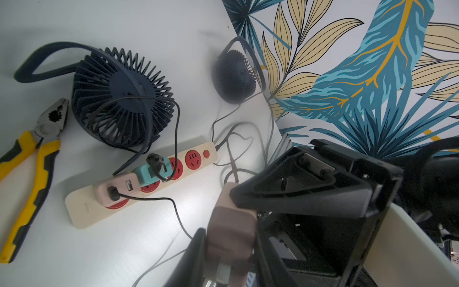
**Tell me if the dark fan is on the right or left side of the gripper as shown in the photo.**
left

**gripper close to the power strip: should it move right or left to back off?**
right

**is the dark fan left or right of the free sockets in this picture?**
left

**Relative to where the power strip is, is the free sockets closer to the lens or farther from it?**
farther

